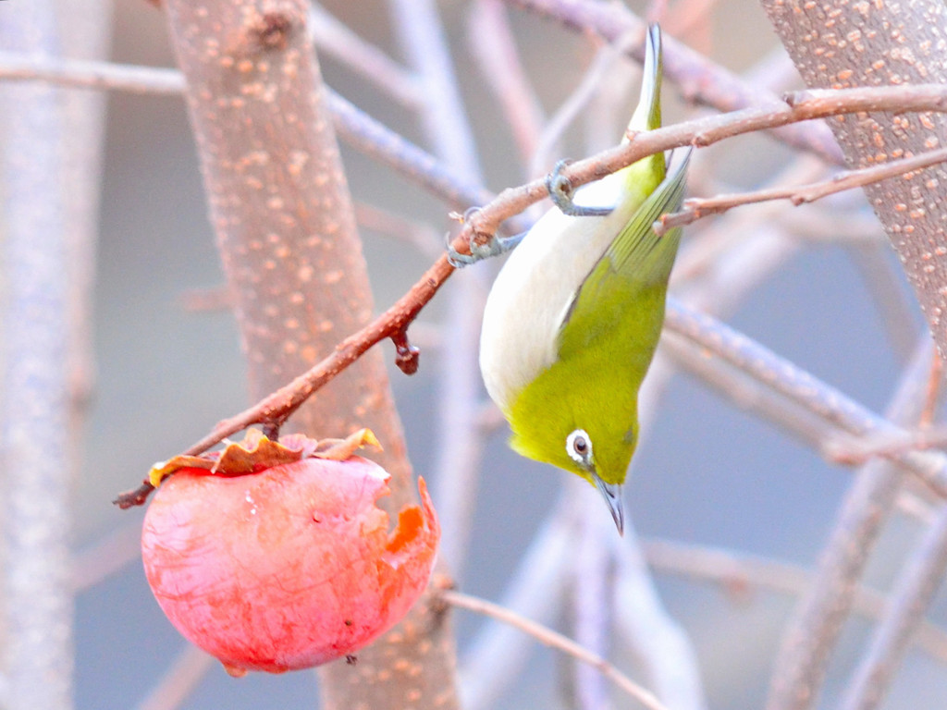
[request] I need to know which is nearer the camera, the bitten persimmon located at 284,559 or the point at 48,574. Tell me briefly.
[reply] Closer: the bitten persimmon located at 284,559
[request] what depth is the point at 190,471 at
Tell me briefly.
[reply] Roughly 35.5 cm.
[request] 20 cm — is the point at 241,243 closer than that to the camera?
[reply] No
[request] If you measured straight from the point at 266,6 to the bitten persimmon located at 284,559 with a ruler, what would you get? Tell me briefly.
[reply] Somewhere around 13.5 cm.
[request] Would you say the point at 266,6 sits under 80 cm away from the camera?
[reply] Yes
